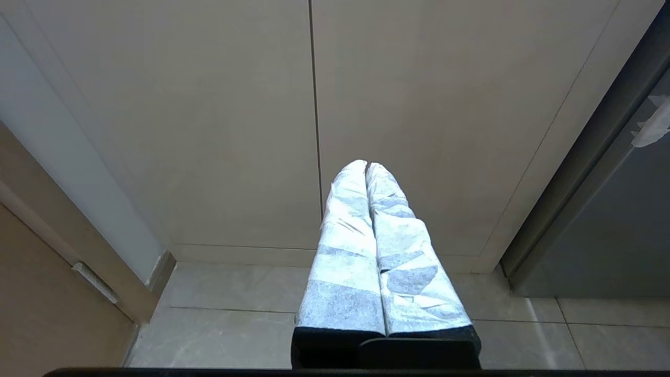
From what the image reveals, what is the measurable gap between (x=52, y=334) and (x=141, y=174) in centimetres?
35.7

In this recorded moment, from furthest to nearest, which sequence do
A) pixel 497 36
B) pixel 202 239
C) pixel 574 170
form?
pixel 202 239
pixel 574 170
pixel 497 36

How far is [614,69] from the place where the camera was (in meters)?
0.57

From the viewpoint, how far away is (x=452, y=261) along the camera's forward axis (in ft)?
3.39

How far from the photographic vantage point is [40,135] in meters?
0.60

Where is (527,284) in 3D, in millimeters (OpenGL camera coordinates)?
(541, -258, -953)

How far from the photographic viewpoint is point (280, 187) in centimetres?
81.8

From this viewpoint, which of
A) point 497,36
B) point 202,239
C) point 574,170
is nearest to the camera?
point 497,36

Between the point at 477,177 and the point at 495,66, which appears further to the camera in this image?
the point at 477,177

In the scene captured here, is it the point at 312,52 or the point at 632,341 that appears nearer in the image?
the point at 312,52

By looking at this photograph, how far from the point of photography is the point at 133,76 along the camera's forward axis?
605mm

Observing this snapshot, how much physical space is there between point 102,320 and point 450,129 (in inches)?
34.93

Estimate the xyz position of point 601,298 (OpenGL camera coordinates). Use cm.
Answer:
(80.4, -32.1, -102.1)

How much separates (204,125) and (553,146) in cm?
71.0

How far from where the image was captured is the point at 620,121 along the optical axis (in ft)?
2.00

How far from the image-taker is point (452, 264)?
1.05m

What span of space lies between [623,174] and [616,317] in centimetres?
59.6

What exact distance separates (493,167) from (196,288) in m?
0.89

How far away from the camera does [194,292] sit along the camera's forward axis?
3.356ft

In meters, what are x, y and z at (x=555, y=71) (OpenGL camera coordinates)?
(0.376, 0.204, -0.578)

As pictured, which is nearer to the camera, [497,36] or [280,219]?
[497,36]

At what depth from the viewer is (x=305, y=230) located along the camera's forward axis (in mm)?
951

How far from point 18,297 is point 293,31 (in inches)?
25.63
